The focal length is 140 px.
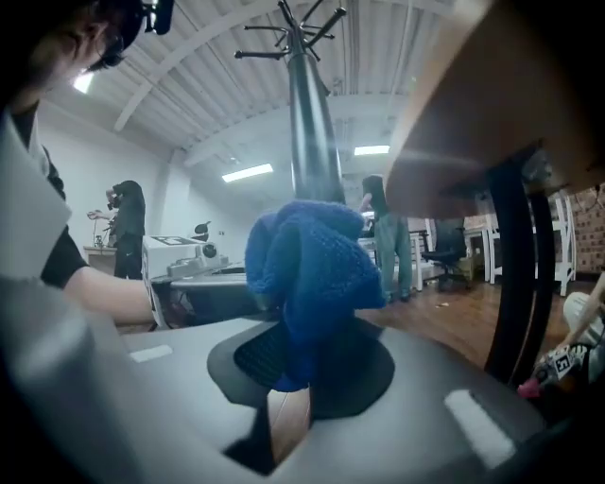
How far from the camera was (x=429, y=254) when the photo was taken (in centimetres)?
152.9

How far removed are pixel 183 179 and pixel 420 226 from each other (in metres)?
6.10

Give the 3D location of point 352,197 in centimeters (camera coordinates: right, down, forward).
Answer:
(160.9, -149.6, 470.5)

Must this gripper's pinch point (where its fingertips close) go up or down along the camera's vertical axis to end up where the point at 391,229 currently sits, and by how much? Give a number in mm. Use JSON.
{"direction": "up", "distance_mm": 173}

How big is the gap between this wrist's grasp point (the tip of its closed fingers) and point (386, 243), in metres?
1.58

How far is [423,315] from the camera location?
3.046ft

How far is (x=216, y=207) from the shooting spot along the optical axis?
3.66m

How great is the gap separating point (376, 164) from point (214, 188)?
178.46 inches

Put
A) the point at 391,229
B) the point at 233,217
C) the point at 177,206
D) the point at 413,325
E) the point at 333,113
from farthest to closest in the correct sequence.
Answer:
the point at 233,217 > the point at 177,206 > the point at 333,113 > the point at 391,229 > the point at 413,325

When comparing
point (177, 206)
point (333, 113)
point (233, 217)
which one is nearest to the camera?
point (333, 113)

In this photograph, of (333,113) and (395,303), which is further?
(333,113)

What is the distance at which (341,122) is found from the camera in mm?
2200

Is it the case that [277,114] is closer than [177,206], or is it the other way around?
[277,114]

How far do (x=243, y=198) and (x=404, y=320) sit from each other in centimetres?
516.5

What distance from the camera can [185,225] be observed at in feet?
8.24

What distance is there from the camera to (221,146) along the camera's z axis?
209.1 cm

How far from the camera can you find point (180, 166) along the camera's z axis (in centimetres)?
224.3

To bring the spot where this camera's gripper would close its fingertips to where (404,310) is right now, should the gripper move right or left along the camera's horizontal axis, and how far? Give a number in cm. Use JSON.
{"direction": "right", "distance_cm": 94.2}

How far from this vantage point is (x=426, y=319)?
0.84 m

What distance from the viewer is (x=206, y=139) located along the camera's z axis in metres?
2.16

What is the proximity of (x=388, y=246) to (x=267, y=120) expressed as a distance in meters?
2.57

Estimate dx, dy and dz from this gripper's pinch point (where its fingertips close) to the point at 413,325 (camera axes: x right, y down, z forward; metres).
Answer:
(0.820, 0.590, 0.724)

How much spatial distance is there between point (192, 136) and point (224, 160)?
982 mm

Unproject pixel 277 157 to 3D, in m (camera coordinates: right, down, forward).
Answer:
(-0.684, -2.025, 3.174)

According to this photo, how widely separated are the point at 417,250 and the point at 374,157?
281.9 cm

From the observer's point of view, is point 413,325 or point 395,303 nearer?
point 413,325

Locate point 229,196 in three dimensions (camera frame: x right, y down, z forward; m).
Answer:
(-2.428, -1.410, 4.142)
